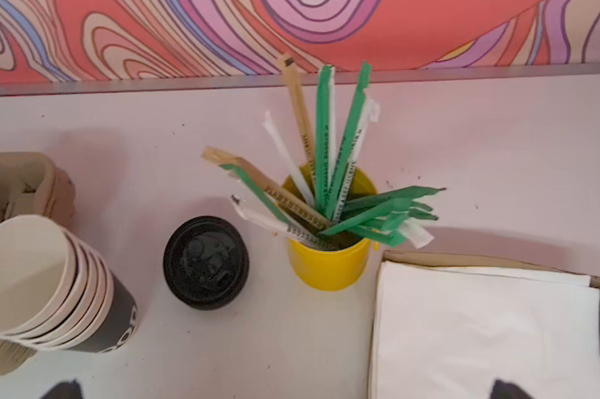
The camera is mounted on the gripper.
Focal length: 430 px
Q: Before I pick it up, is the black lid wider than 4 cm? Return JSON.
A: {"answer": true}
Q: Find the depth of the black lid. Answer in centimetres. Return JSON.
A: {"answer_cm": 48.6}
